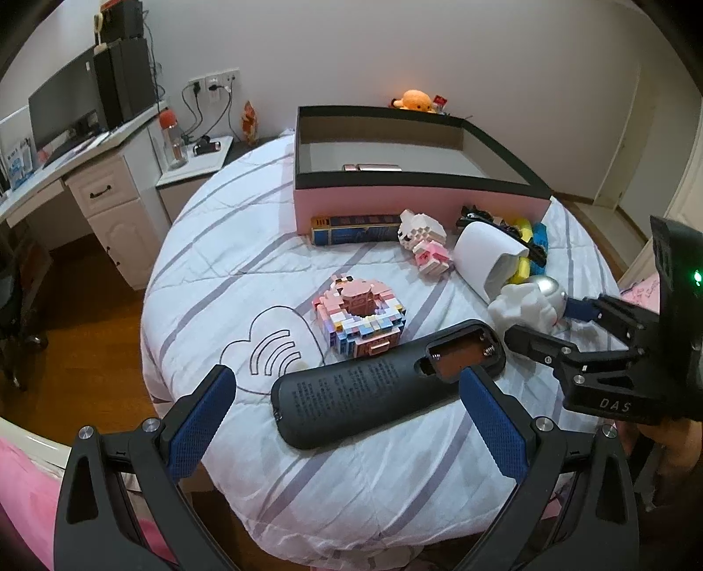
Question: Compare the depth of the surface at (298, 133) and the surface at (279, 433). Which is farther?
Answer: surface at (298, 133)

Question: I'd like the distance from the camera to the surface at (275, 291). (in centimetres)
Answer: 19.1

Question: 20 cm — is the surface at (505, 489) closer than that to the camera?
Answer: Yes

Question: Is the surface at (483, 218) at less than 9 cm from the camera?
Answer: No

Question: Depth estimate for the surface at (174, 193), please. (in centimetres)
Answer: 90.1

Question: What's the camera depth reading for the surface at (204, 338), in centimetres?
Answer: 16.3

